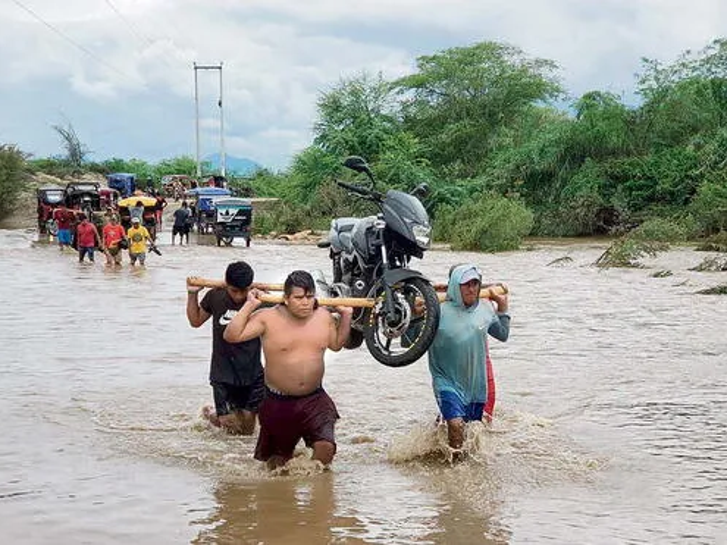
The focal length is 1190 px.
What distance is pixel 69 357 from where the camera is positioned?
43.0 ft

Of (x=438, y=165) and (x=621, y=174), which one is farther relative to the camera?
(x=438, y=165)

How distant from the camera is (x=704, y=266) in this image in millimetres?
24215

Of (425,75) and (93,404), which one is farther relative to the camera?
(425,75)

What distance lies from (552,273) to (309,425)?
724 inches

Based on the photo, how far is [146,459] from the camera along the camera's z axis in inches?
320

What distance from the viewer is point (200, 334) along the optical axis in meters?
15.3

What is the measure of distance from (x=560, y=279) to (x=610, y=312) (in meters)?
5.65

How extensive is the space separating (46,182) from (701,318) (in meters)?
49.3

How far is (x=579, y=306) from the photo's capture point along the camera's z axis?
18630 millimetres

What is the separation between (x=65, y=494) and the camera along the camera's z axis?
6.97 meters

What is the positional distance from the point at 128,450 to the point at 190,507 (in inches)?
71.2

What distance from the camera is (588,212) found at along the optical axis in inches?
1598

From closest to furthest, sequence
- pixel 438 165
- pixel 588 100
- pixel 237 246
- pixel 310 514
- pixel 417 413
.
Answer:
pixel 310 514
pixel 417 413
pixel 237 246
pixel 588 100
pixel 438 165

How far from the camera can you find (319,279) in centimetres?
1098

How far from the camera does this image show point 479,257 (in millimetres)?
30846

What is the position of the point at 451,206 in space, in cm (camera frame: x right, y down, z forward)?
(305, -229, 4122)

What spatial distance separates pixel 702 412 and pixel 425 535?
444cm

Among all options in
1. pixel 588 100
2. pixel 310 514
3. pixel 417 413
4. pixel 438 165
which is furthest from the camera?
pixel 438 165

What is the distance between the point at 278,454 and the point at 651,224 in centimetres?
2134

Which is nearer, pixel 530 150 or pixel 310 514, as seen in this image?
pixel 310 514

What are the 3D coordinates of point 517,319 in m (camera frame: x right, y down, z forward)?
(2.20, 0.67, 16.95)

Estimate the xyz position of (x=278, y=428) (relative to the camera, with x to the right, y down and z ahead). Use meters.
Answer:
(-0.50, 0.92, 7.03)
